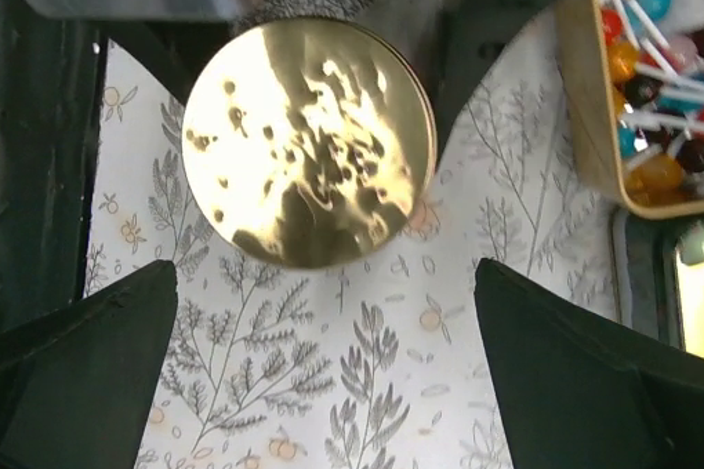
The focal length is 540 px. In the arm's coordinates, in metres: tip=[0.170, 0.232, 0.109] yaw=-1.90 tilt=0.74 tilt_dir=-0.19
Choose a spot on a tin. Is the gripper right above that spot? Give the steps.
Tin: at (309, 141)
Where the gripper would land: (337, 250)
Error right in the picture ≈ -0.008 m
Error up in the picture ≈ 0.035 m
Picture right, in the arm's axes = (cos(yaw), sin(yaw)) = (cos(-1.90), sin(-1.90)) = (-0.323, -0.946)
Picture up, in the arm's axes = (-sin(yaw), cos(yaw)) = (0.946, -0.323)
Move = error right × picture right + error up × picture up = -0.008 × (-0.323, -0.946) + 0.035 × (0.946, -0.323) = (0.036, -0.004) m
Goal = tip + move = (0.170, 0.232) + (0.036, -0.004) = (0.206, 0.228) m
Length of the move = √(0.036² + (-0.004)²) = 0.036 m
Lined up (within 0.02 m)? 0.036 ≥ 0.02, so no
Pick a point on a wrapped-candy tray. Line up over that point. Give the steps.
Wrapped-candy tray: at (675, 18)
Where the gripper would land: (337, 250)
Error right in the picture ≈ 0.125 m
Error up in the picture ≈ 0.082 m
Picture right, in the arm's axes = (cos(yaw), sin(yaw)) = (cos(-1.90), sin(-1.90)) = (-0.323, -0.946)
Picture up, in the arm's axes = (-sin(yaw), cos(yaw)) = (0.946, -0.323)
Move = error right × picture right + error up × picture up = 0.125 × (-0.323, -0.946) + 0.082 × (0.946, -0.323) = (0.037, -0.145) m
Goal = tip + move = (0.170, 0.232) + (0.037, -0.145) = (0.207, 0.087) m
Length of the move = √(0.037² + (-0.145)²) = 0.150 m
Lined up before moving (within 0.02 m)? 0.150 ≥ 0.02, so no
